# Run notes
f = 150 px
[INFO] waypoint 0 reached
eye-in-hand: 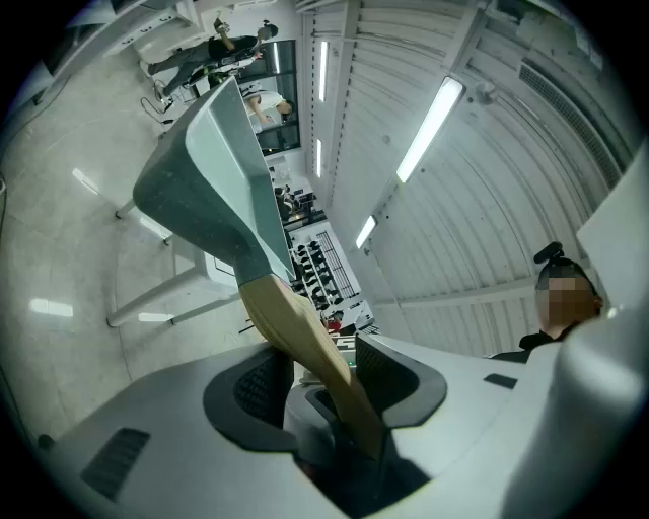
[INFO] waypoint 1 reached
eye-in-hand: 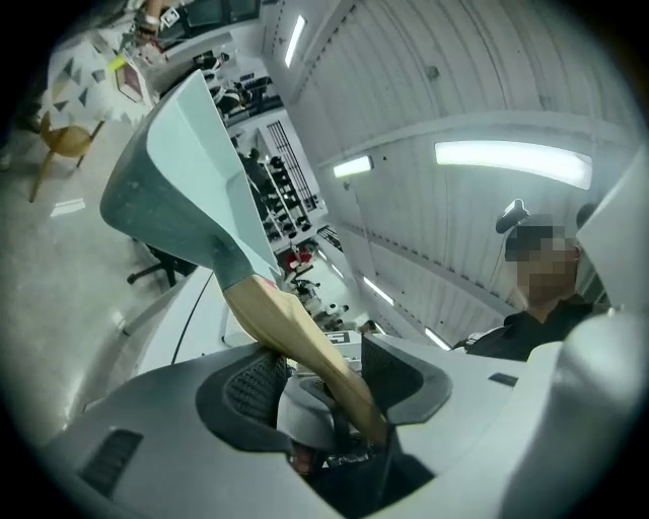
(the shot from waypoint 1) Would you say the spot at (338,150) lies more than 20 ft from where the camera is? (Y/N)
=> N.
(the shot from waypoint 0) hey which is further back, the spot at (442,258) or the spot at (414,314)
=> spot at (414,314)
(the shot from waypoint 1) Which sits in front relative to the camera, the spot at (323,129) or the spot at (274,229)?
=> spot at (323,129)
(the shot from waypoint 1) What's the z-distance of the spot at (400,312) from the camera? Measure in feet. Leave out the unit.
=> 13.2
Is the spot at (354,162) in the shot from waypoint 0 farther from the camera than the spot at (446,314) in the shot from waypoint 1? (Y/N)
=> Y.
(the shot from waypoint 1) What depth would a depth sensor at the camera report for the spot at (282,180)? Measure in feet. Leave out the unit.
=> 11.3
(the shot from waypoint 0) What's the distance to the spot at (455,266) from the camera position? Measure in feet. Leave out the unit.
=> 6.1
